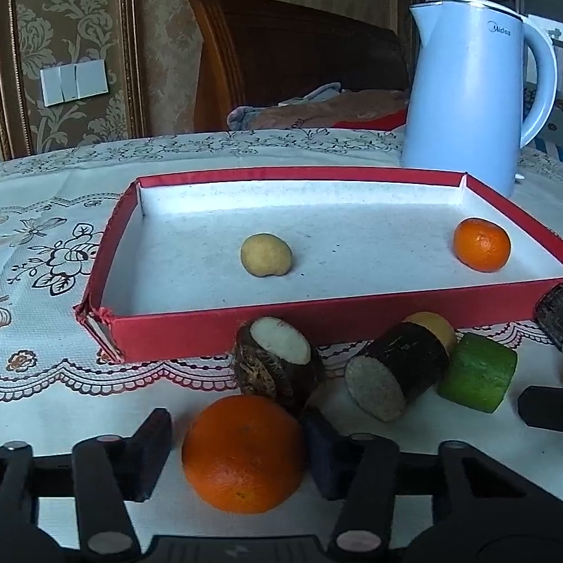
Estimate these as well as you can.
**Question:** Does moving the round yellow fruit at (432,326) to the image centre require increasing its x-coordinate?
**Answer:** no

**Question:** For the longest reach from an image edge to the dark cut cylinder at (395,370), should the arm enter from the right or left edge?
**Answer:** left

**Question:** To push the small orange at (481,244) off the nearer of the photo's left and right edges, which side of it do I poke, right or left?
**Answer:** left

**Question:** Would the left-right distance between the dark cut cylinder at (395,370) and the small orange at (481,244) start shrinking if the dark cut cylinder at (395,370) rolled toward the left of the picture?
**Answer:** no

**Question:** If you tore the picture into two strips with a vertical tear separating the round yellow fruit at (432,326) from the taro chunk, which strip would the taro chunk be on, the right or left strip?
**Answer:** left

